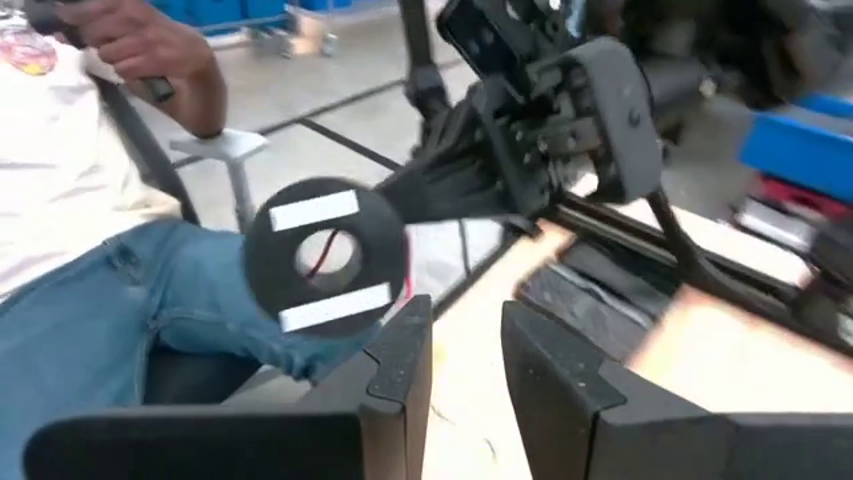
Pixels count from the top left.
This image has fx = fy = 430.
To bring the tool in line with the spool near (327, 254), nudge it left.
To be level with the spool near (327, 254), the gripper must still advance 69 millimetres.
